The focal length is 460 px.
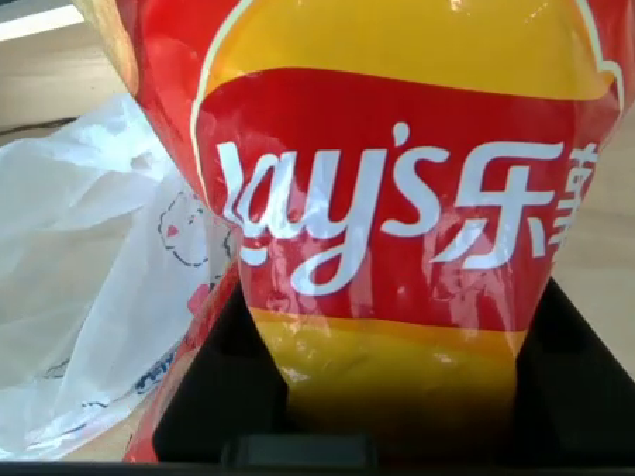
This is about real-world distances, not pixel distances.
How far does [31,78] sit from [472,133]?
2.818ft

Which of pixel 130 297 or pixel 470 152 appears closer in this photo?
pixel 470 152

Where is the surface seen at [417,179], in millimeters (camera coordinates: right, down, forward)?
(14, -8, 61)

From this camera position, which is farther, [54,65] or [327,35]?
[54,65]

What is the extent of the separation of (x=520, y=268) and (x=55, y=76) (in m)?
0.823

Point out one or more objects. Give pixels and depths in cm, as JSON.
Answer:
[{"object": "chip bag", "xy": [397, 190], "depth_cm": 6.2}, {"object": "shopping bag", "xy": [30, 304], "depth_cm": 40.6}]

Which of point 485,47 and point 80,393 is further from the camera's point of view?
point 80,393

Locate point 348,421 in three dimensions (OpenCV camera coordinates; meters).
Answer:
(0.005, 0.030, 0.075)

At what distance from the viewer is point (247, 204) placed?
0.067m

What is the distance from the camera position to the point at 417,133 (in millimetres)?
59

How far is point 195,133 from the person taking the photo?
6.7 centimetres

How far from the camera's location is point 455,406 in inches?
2.85

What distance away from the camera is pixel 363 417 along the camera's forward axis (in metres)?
0.074

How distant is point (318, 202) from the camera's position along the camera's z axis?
0.064 metres

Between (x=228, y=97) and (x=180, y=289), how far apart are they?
0.269m

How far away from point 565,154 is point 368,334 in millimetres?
38

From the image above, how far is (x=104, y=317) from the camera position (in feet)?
0.992

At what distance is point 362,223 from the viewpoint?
2.50 inches
